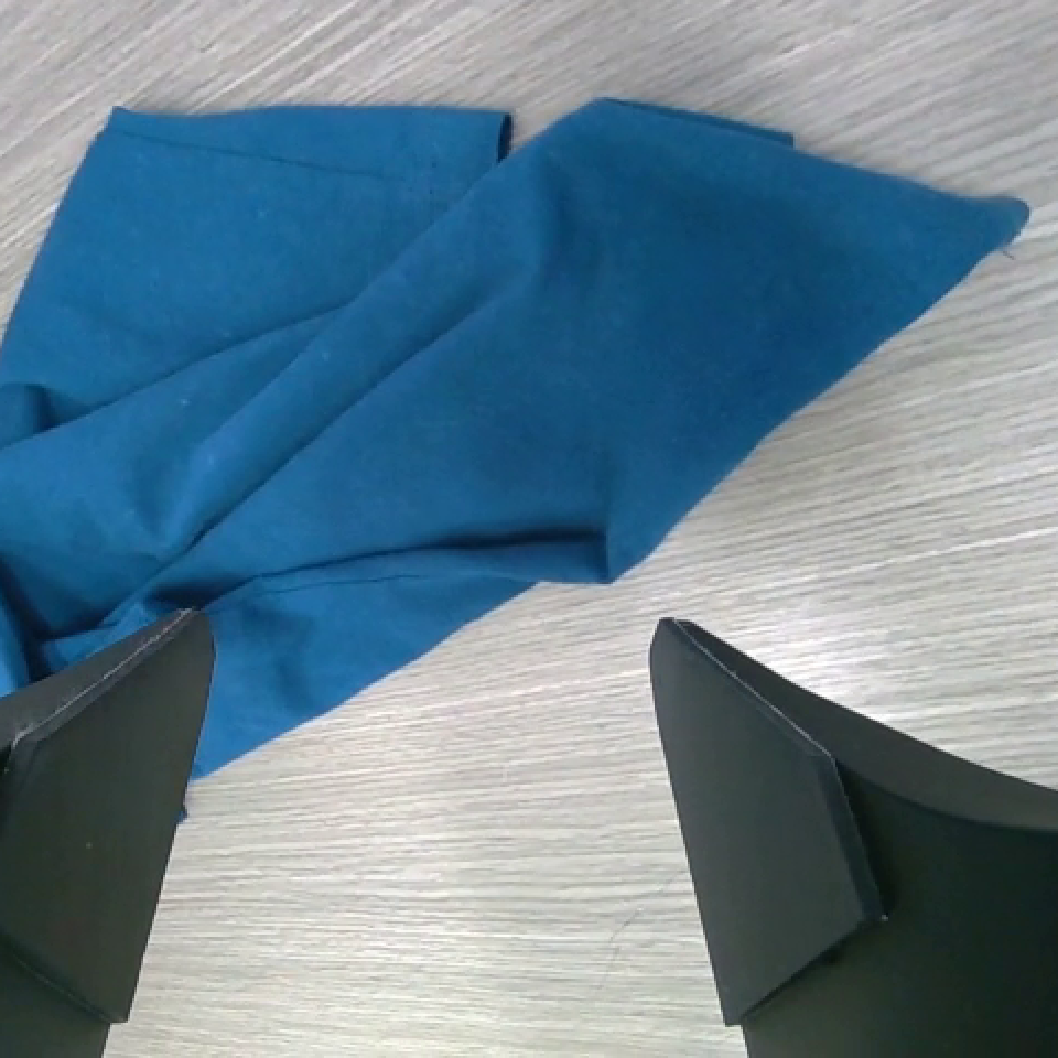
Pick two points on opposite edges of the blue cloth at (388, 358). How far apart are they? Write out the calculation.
Real size ≈ 16.5 cm
Opposite edges: (384, 108), (394, 668)
Size in the image = sqrt((394 - 384)^2 + (668 - 108)^2) = 560 px
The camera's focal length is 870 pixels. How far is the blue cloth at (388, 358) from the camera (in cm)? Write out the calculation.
Distance = focal length * real size / size in the image = 870 * 16.5 / 560 = 25.6 cm
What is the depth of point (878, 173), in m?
0.190
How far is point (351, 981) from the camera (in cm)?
33.1
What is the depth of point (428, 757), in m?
0.288
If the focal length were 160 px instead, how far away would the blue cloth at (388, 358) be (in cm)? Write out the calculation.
Distance = focal length * real size / size in the image = 160 * 16.5 / 560 = 4.7 cm
